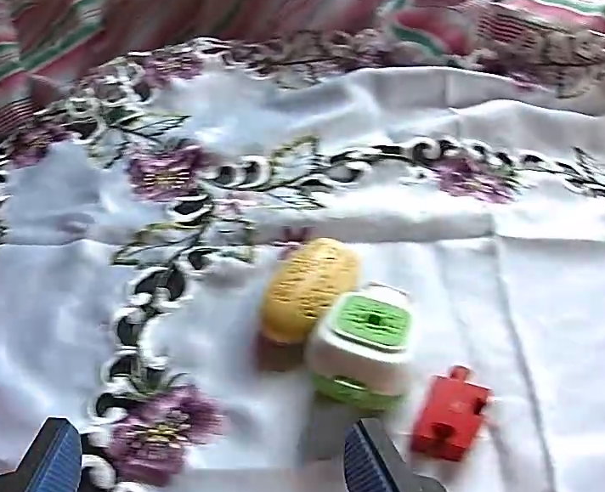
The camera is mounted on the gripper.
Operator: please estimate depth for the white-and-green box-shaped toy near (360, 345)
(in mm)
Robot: It's roughly 230 millimetres from the lens.
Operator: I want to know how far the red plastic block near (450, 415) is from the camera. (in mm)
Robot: 238 millimetres, roughly.
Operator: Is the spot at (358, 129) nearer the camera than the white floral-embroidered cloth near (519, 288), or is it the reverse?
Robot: That's the white floral-embroidered cloth near (519, 288).
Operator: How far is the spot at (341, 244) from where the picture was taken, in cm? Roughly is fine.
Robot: I'd say 31 centimetres.
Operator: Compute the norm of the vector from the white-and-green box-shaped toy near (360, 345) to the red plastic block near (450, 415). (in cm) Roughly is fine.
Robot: Somewhere around 6 centimetres.
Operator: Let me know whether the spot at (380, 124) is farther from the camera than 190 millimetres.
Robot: Yes
